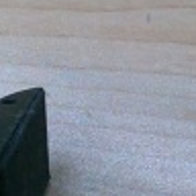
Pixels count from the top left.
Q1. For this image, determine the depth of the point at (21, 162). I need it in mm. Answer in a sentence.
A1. In this image, the depth of the point at (21, 162) is roughly 77 millimetres.

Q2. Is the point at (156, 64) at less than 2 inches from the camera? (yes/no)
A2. No

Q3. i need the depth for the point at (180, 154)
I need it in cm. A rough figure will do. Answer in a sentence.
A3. From the viewpoint of this photo, the point at (180, 154) is 11 centimetres away.

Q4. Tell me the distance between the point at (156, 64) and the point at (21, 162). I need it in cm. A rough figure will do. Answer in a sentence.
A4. The segment joining the point at (156, 64) and the point at (21, 162) has a length of 6 centimetres.

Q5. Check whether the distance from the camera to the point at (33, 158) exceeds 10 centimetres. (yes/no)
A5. No

